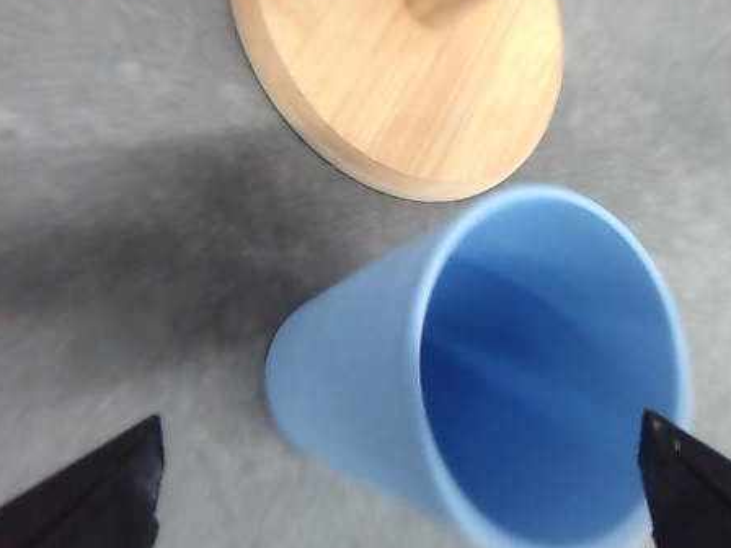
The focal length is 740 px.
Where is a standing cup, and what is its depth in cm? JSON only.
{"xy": [514, 375], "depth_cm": 23.1}
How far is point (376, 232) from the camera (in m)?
0.28
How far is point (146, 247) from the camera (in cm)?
23.1
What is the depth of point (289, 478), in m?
0.24
